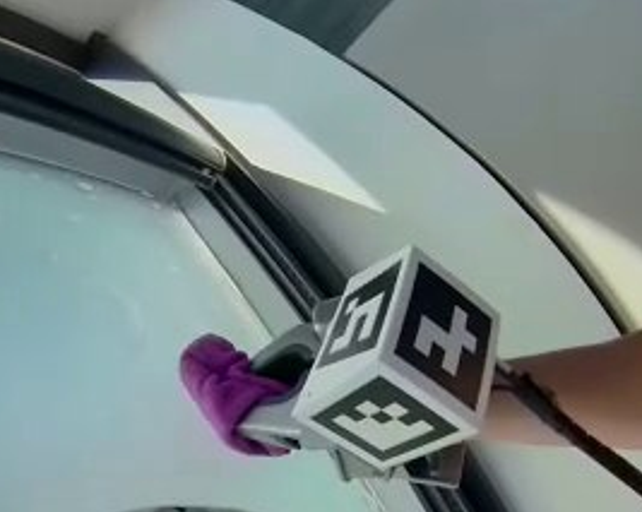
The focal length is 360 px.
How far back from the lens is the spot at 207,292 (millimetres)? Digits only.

464

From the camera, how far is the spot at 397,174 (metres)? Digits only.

0.587

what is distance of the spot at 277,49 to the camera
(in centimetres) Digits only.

68.8

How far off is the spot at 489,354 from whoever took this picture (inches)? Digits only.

6.9

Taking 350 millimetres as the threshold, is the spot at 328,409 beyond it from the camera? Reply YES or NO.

NO

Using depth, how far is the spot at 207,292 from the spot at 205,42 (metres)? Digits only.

0.615

